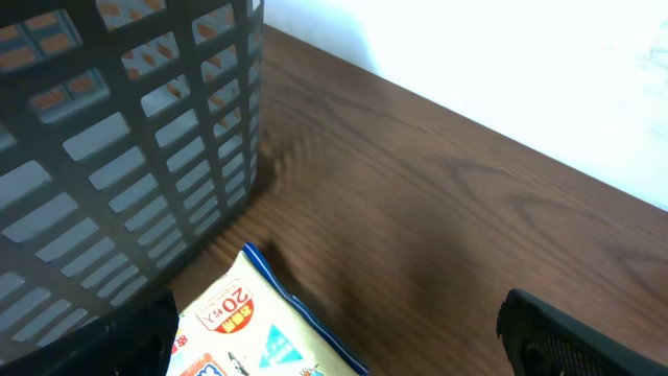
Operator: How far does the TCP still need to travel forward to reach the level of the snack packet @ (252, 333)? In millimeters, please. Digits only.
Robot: 99
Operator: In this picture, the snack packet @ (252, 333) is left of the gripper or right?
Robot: left
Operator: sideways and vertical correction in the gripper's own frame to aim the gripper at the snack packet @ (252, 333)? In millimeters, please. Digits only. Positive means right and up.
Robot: (-59, -126)
